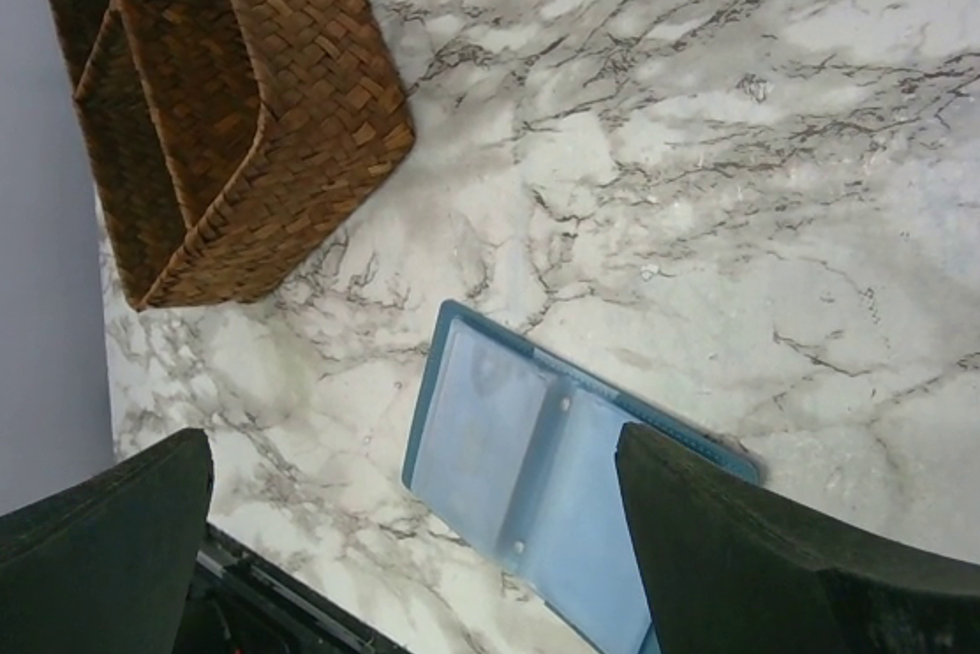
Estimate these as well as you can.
Which side would I find the brown woven divided tray at (x=261, y=83) on relative to my fingers, left or right?
left
how far is the brown woven divided tray at (x=261, y=83) in front of gripper along the direction its pointing
around 17.9 centimeters
